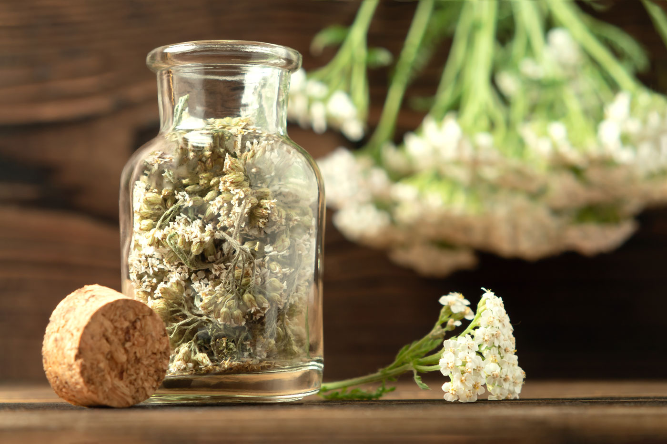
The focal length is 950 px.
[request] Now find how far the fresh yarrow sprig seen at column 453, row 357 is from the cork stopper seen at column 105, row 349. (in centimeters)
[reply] 8.7 centimeters
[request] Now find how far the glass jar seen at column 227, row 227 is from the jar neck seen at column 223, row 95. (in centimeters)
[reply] 4.2 centimeters
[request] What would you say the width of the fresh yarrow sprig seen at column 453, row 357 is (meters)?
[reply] 0.027 meters
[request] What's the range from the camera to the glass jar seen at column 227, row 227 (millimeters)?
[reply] 235 millimeters
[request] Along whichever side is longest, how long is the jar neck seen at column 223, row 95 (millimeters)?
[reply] 35 millimeters
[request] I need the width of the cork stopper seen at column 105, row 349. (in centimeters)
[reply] 3.1 centimeters
